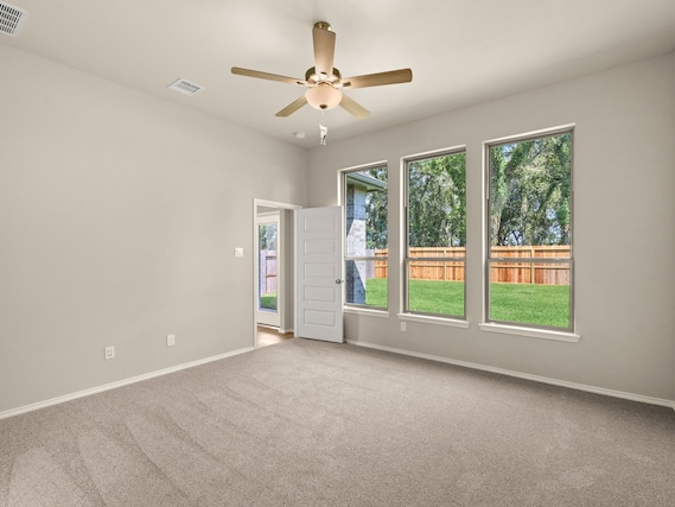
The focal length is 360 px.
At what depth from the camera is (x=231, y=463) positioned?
2192 mm

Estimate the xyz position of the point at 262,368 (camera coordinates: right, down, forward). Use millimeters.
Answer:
(-827, 1289, 4013)

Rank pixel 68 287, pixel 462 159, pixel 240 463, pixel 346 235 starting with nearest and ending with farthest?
pixel 240 463 → pixel 68 287 → pixel 462 159 → pixel 346 235

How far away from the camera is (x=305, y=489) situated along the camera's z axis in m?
1.93

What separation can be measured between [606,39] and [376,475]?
3.53 meters

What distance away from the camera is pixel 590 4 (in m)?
2.30

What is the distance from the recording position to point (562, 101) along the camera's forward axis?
3326 millimetres

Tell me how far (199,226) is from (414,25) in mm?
3071

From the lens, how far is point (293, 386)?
346 centimetres

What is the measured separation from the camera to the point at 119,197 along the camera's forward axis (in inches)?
141

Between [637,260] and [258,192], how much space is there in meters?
4.28

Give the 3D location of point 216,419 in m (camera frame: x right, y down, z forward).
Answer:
(-0.92, 1.28, 2.78)

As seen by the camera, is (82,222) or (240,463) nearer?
(240,463)

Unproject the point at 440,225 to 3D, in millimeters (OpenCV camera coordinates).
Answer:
(1282, -349, 4327)

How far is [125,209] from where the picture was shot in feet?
11.9

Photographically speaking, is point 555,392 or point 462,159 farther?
point 462,159

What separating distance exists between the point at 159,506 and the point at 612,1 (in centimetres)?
403

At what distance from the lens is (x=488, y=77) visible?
10.8 ft

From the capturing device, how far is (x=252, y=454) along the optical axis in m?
2.29

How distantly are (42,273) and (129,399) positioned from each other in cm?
130

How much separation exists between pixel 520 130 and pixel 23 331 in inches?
193

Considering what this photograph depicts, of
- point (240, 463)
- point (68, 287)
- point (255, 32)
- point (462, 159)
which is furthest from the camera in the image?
point (462, 159)

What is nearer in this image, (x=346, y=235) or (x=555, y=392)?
(x=555, y=392)
